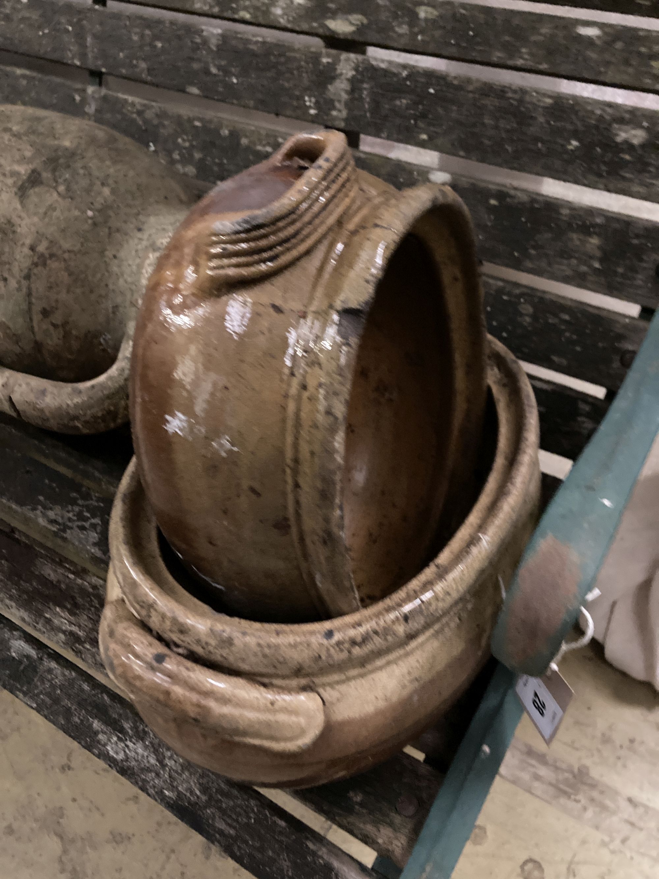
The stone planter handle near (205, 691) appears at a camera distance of 46.7 cm.
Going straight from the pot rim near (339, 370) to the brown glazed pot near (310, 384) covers 1.8 cm.
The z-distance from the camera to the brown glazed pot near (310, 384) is 45.1 cm.
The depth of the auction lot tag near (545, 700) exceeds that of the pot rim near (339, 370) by 11.8 cm.
